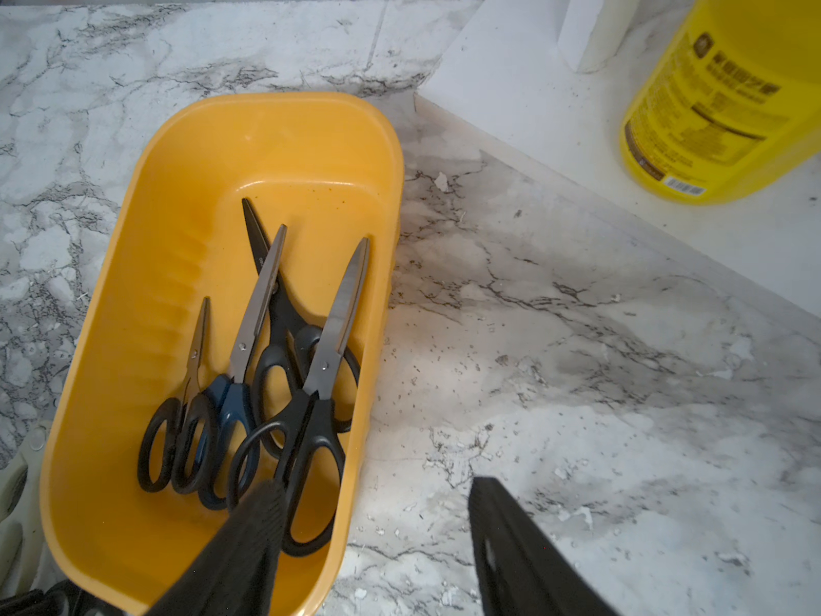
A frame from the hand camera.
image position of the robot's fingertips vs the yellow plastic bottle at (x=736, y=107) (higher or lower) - lower
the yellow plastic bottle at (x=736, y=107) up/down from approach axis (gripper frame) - 0.092 m up
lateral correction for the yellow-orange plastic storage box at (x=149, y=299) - 0.136 m to the left
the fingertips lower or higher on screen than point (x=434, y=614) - higher
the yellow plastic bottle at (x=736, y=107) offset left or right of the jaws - 0.132 m to the right
